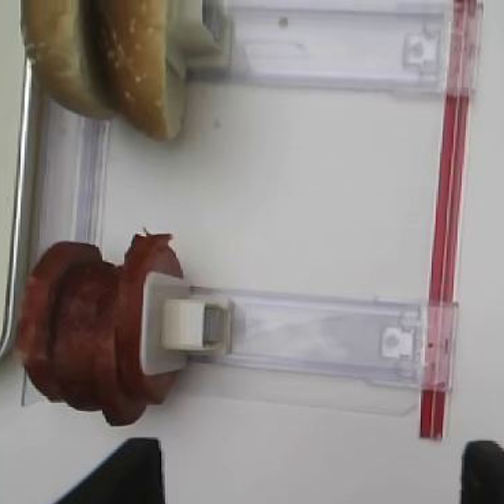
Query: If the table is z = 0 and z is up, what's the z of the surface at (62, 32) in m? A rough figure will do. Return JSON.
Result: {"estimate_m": 0.08}
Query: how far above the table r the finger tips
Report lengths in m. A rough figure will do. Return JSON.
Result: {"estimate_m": 0.18}
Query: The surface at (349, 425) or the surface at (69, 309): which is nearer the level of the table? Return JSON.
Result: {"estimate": "surface at (349, 425)"}
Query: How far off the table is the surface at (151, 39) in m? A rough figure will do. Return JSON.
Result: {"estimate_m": 0.08}
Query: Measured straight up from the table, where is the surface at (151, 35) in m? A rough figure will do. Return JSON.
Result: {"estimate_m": 0.08}
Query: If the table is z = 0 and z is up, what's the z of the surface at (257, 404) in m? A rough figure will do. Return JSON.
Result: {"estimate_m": 0.00}
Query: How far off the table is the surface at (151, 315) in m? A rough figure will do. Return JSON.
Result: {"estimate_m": 0.05}
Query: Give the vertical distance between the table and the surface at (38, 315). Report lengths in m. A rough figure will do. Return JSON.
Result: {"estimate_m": 0.06}
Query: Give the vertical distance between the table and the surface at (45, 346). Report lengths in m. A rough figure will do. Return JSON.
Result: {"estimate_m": 0.06}
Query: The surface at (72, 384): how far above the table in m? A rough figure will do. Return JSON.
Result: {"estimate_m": 0.05}
